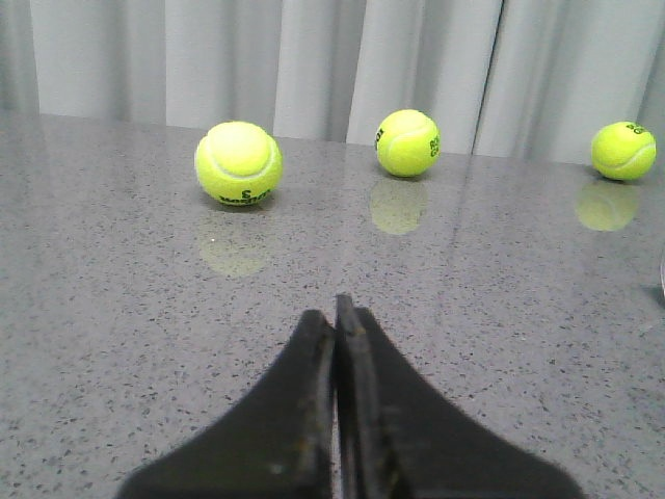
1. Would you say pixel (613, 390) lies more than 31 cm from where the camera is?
no
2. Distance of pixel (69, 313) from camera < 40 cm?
yes
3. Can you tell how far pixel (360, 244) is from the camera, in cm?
36.9 cm
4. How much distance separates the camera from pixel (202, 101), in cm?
63.8 cm
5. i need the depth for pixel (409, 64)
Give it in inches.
24.4 in
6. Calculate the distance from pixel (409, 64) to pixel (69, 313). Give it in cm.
48.8 cm
